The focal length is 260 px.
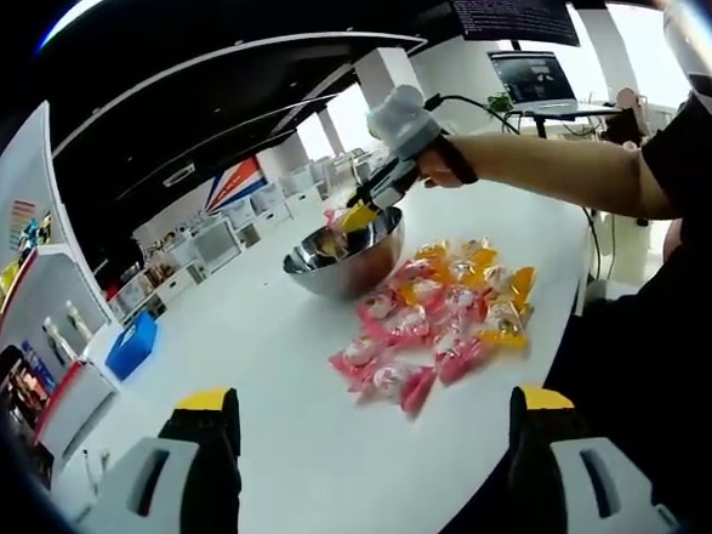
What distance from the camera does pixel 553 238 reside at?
0.973ft

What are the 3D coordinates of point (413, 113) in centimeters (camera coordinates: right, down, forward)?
(5.9, -16.8, 23.8)

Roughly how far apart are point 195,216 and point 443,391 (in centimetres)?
851.9

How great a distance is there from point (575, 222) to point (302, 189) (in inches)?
102.12

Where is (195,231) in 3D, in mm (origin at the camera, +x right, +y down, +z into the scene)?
(-1520, -335, 2059)

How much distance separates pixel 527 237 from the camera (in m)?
0.33

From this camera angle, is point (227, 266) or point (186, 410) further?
point (227, 266)

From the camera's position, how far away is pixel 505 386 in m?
0.17

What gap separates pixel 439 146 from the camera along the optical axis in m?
0.26

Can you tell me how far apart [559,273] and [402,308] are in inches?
8.17

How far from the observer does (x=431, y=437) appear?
16.5cm

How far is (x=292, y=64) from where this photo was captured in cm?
306.7

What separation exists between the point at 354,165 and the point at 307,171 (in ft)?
2.00

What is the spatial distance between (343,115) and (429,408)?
623.8cm

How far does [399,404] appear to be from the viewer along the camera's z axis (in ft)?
0.67

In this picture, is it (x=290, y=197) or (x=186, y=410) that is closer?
(x=186, y=410)

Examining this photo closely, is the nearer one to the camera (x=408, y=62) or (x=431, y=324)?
(x=431, y=324)

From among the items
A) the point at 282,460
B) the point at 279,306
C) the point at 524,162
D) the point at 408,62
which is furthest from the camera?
the point at 408,62

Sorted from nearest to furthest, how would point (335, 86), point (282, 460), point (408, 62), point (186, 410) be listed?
1. point (186, 410)
2. point (282, 460)
3. point (408, 62)
4. point (335, 86)

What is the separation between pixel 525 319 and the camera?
0.22 m

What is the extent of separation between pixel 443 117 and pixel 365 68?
173.0 cm

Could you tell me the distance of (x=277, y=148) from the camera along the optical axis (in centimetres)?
634.7

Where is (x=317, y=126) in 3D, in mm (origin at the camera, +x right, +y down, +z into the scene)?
(-1021, -3479, 5649)
